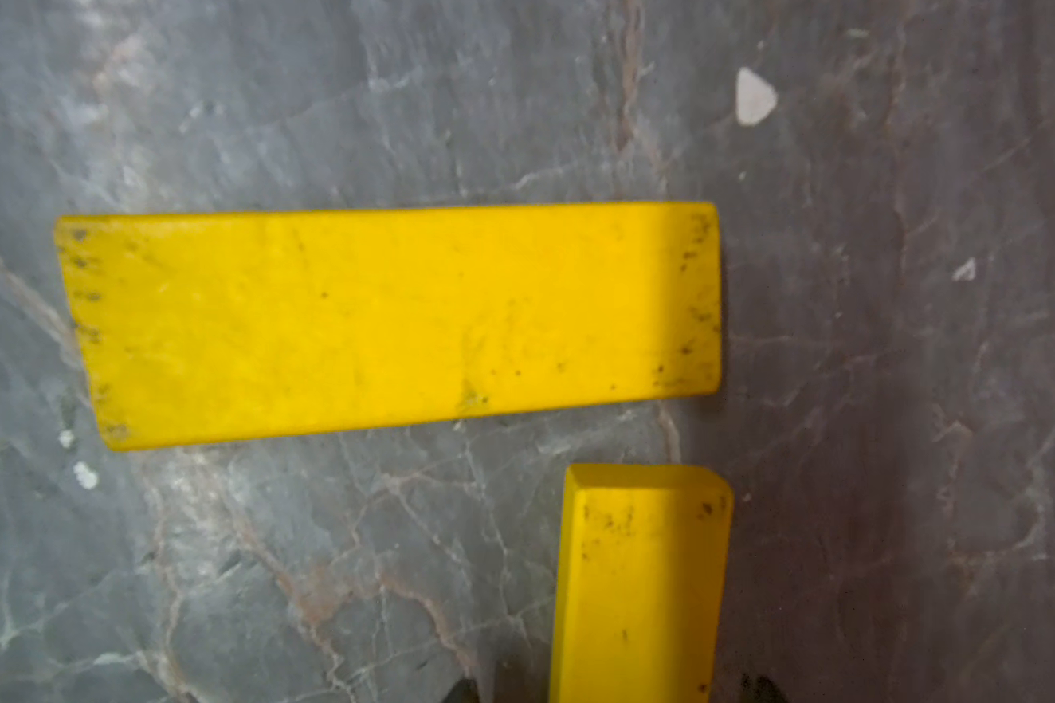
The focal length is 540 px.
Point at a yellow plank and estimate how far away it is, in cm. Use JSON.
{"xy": [635, 642], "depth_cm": 8.6}
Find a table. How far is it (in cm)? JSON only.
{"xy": [1009, 435], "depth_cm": 13.1}
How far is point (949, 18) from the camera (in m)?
0.110
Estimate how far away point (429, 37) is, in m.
0.088
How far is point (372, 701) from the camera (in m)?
0.103
